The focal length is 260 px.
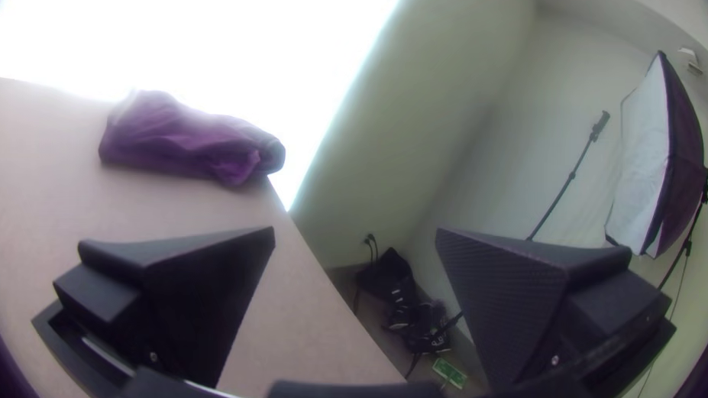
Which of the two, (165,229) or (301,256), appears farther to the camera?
(301,256)

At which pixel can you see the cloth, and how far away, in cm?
(180, 141), 28.0 cm

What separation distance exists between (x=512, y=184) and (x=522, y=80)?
58.1cm

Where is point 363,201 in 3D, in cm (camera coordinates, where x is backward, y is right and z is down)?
(-116.2, 4.4, 1.0)

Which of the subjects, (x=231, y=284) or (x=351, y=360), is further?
(x=351, y=360)

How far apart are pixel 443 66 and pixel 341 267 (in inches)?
44.52

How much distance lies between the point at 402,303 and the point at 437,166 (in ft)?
2.565

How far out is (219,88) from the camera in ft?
1.857

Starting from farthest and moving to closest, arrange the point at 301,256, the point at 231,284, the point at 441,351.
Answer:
the point at 441,351, the point at 301,256, the point at 231,284

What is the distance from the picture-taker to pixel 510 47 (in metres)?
1.045

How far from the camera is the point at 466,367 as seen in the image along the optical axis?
118.5 cm

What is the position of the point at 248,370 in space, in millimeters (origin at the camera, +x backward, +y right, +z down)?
(-155, -78, 132)

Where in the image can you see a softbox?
[647,159]

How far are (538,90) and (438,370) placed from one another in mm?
1569

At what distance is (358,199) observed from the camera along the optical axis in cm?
113.4

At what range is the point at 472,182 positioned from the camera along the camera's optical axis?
133.8cm

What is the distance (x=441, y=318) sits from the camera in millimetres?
1320

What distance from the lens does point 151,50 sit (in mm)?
404

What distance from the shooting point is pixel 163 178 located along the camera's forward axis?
26.4 cm
